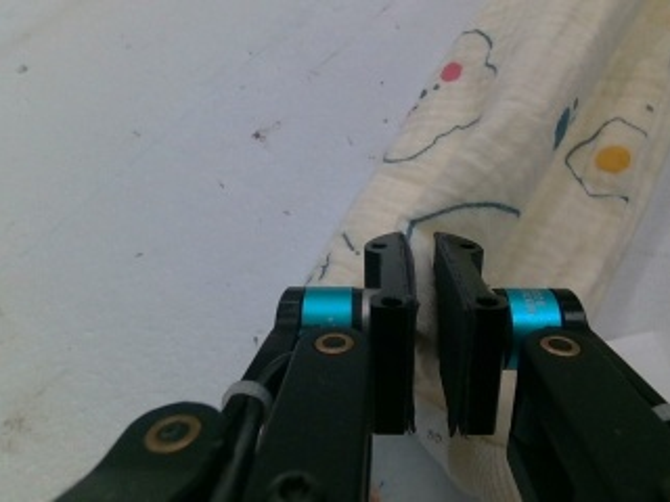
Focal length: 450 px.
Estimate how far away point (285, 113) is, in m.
0.190
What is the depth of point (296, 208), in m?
0.161
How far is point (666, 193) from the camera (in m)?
0.143
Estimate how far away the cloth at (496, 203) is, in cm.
12.7
